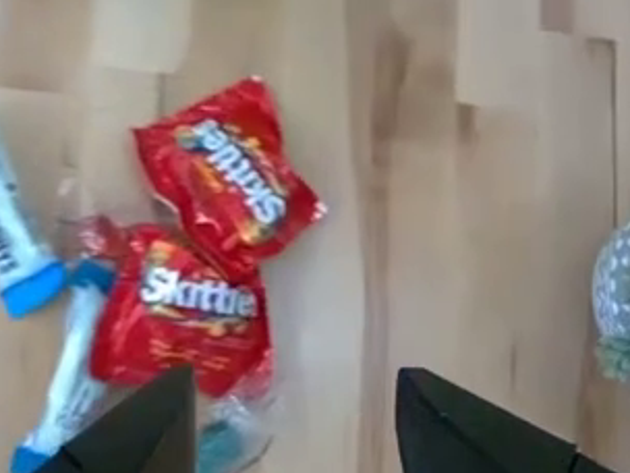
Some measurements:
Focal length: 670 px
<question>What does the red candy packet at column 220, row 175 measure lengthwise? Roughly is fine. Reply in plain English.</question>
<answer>About 8cm, I think.</answer>
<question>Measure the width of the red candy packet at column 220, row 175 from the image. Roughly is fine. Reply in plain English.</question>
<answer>Approximately 5cm.</answer>
